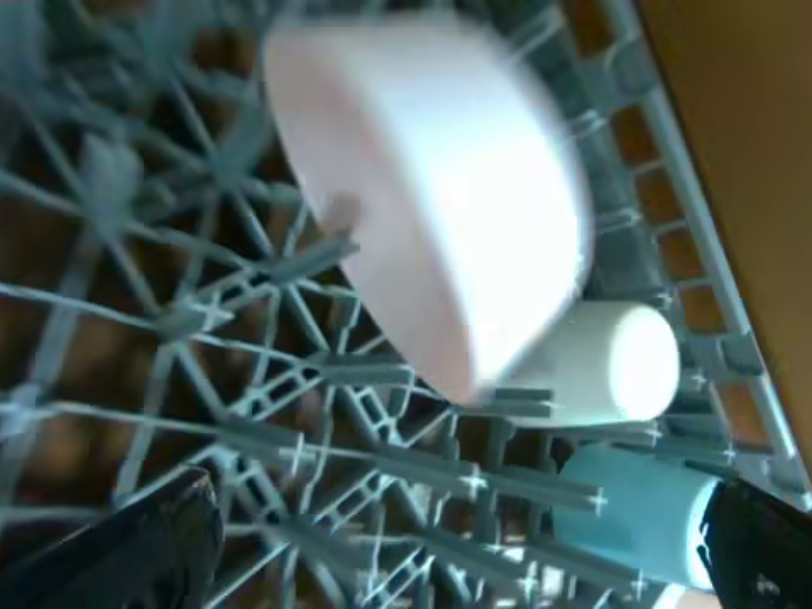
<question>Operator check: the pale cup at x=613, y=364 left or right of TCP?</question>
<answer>I'd say right.</answer>
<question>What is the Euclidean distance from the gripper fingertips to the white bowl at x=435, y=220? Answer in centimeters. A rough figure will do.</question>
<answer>7 centimeters away.</answer>
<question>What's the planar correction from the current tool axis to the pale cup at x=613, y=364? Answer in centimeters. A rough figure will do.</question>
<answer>Go 7 centimeters right and 6 centimeters down.</answer>
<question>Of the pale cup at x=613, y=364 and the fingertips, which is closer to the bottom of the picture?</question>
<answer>The fingertips are closer to the bottom edge than the pale cup at x=613, y=364.</answer>
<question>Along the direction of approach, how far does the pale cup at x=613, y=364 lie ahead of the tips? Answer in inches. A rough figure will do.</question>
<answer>6 inches from the fingertips.</answer>
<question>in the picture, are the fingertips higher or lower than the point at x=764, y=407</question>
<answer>In the picture, the fingertips appear lower than the point at x=764, y=407.</answer>
